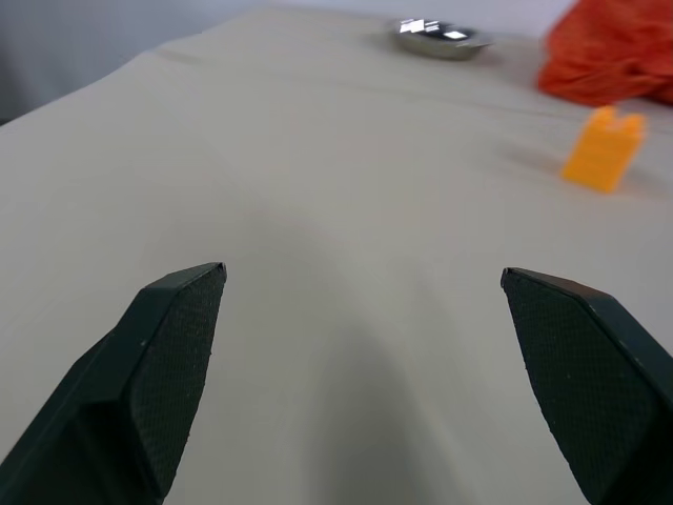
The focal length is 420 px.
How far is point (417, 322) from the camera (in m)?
0.153
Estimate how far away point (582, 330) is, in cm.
7.2
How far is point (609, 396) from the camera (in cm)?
6.6
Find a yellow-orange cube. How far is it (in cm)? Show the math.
Location: (603, 149)
Edges: (587, 186), (622, 115)
Size in pixels = √((622 - 587)² + (186 - 115)²) = 79 px
Actual size ≈ 4.9 cm
Depth = focal length × actual size / size in pixels = 420 × 4.9 / 79 = 26.1 cm
